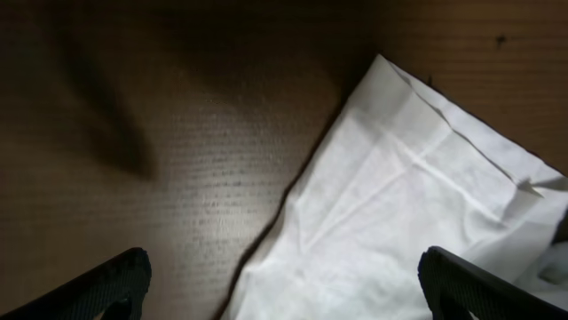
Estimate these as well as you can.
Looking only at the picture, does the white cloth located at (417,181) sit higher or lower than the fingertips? Higher
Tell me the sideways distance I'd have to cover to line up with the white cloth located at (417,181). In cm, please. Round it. Right by 7 cm
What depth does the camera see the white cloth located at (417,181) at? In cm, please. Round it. ~15 cm
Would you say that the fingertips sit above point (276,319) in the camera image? Yes
